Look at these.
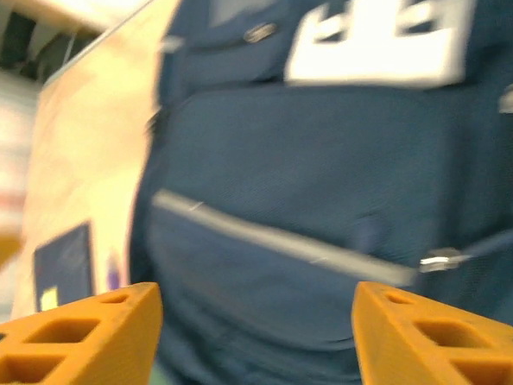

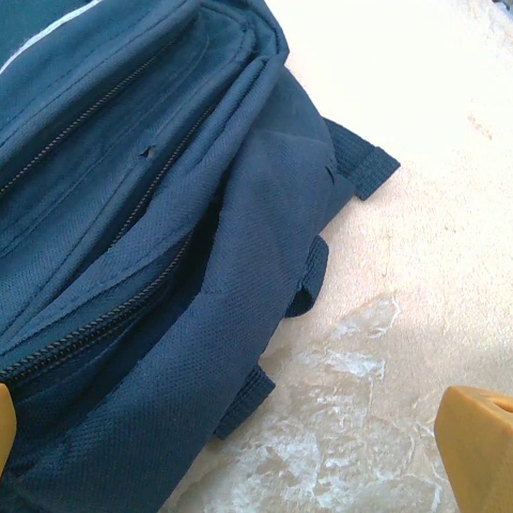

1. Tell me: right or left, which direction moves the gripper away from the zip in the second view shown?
right
